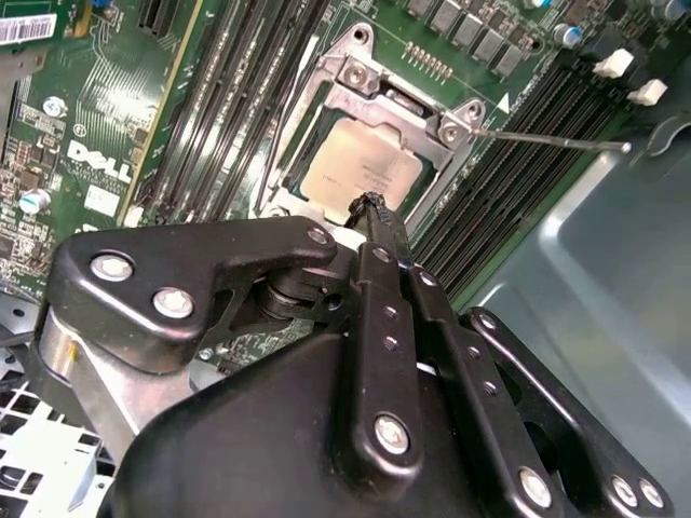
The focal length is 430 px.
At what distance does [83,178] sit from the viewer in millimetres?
187

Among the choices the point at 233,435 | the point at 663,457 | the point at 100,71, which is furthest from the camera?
the point at 100,71

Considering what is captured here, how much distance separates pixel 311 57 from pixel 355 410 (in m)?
0.142

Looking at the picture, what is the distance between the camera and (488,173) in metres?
0.195

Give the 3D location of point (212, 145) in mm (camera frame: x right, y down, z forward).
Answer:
(-55, -46, 179)

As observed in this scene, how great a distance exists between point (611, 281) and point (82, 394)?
180mm

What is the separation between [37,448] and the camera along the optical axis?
22.8 cm

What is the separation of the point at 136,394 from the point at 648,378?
15.2 centimetres

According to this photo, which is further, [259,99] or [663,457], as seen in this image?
[259,99]

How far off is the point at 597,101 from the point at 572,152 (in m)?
0.023

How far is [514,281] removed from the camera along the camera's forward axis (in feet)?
0.696

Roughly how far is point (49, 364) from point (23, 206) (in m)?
0.141

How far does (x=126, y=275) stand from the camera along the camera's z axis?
7.2 centimetres

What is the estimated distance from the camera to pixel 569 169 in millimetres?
196

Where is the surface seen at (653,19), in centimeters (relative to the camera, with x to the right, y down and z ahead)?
(12.1, -9.2, 16.6)

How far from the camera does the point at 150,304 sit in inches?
2.71

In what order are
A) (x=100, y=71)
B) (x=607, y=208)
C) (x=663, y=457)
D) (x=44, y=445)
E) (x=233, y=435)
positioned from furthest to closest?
(x=44, y=445) → (x=607, y=208) → (x=100, y=71) → (x=663, y=457) → (x=233, y=435)

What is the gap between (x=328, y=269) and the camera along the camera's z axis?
0.384ft

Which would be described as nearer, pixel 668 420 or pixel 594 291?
pixel 668 420

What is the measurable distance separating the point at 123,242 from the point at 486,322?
97 mm

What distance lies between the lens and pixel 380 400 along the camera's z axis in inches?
2.73

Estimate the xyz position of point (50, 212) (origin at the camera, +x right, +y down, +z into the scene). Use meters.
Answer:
(-0.135, -0.020, 0.194)

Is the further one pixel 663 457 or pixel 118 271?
pixel 663 457
